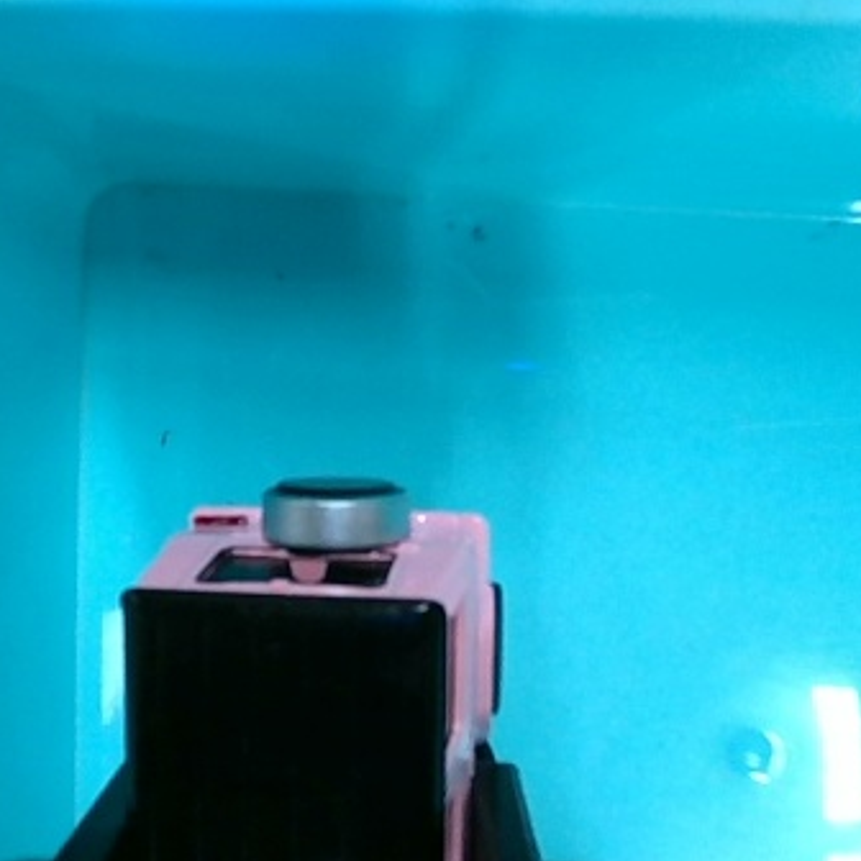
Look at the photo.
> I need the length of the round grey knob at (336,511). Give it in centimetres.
2.1
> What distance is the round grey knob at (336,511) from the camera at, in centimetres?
13.6
